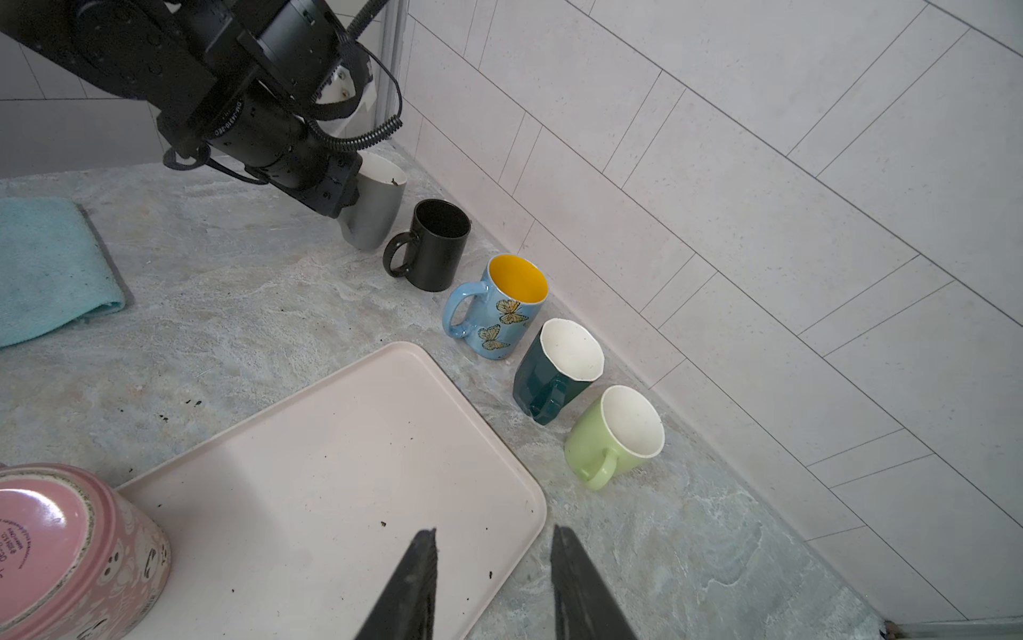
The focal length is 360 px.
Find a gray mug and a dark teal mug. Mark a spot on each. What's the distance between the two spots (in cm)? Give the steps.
Gray mug: pixel (367, 218), depth ~ 47.4 cm
Dark teal mug: pixel (545, 388), depth ~ 41.6 cm
Gap across the image ~ 30.4 cm
Depth gap = 47.4 - 41.6 = 5.8 cm
Distance = sqrt(gap across the image**2 + depth gap**2) = sqrt(30.4**2 + 5.8**2) = 30.9 cm
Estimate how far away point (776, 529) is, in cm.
52.9
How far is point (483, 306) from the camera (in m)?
0.454
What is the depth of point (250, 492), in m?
0.321
